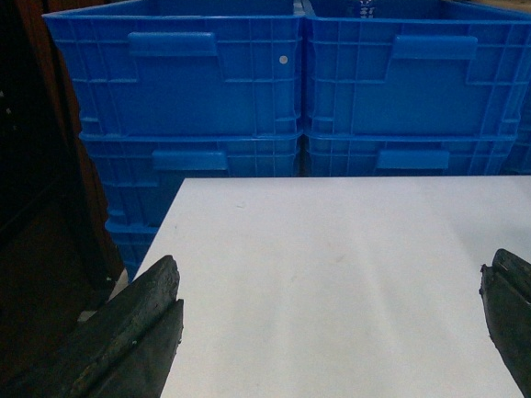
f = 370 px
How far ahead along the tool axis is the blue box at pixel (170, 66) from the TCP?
15.6 in in the pointing direction.
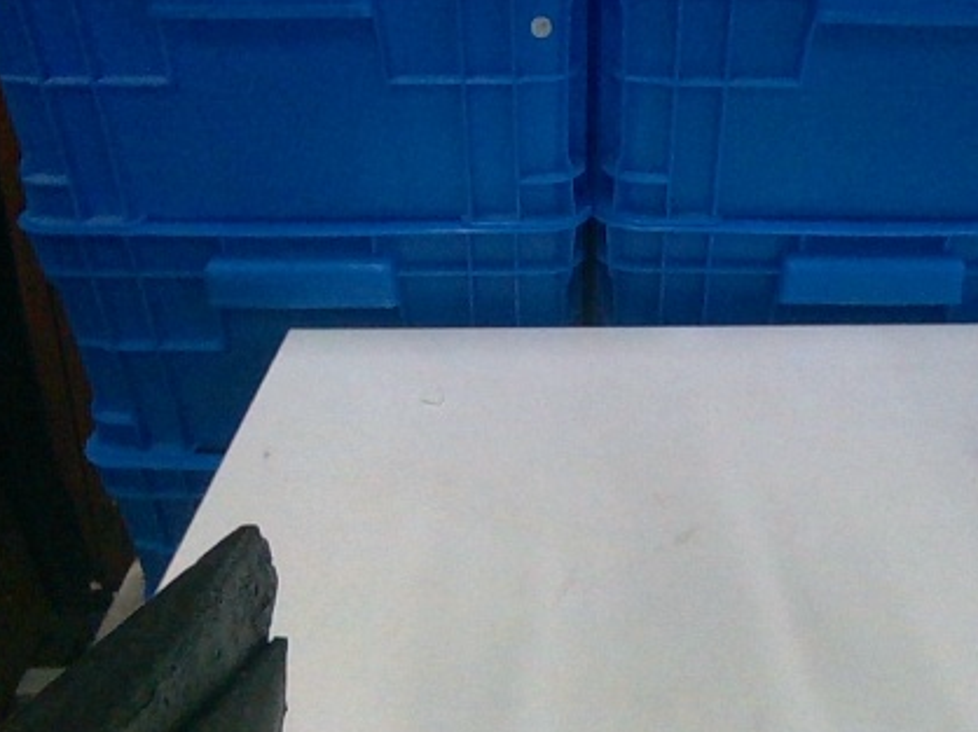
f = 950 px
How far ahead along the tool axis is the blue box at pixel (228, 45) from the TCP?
15.6 in in the pointing direction.
